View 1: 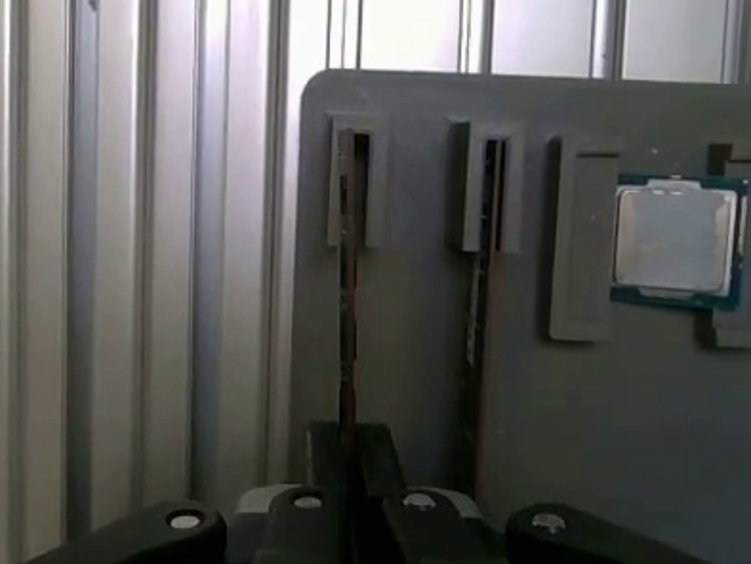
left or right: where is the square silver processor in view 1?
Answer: right
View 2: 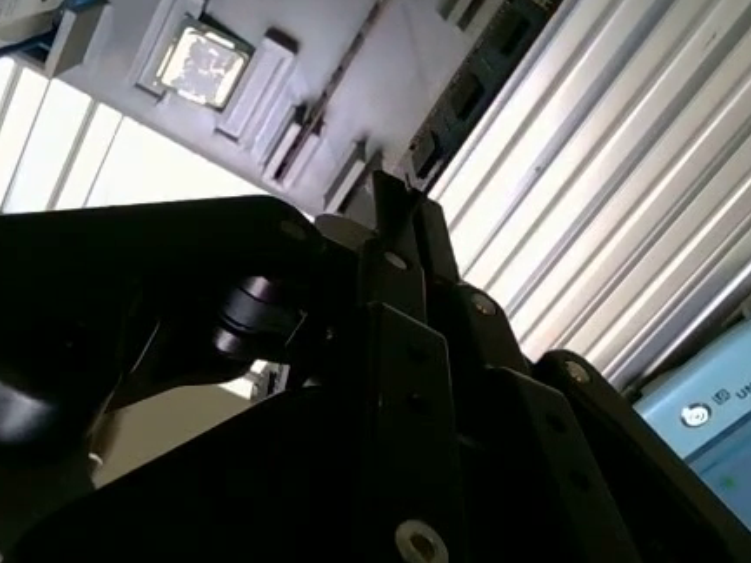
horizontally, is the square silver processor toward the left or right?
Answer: left
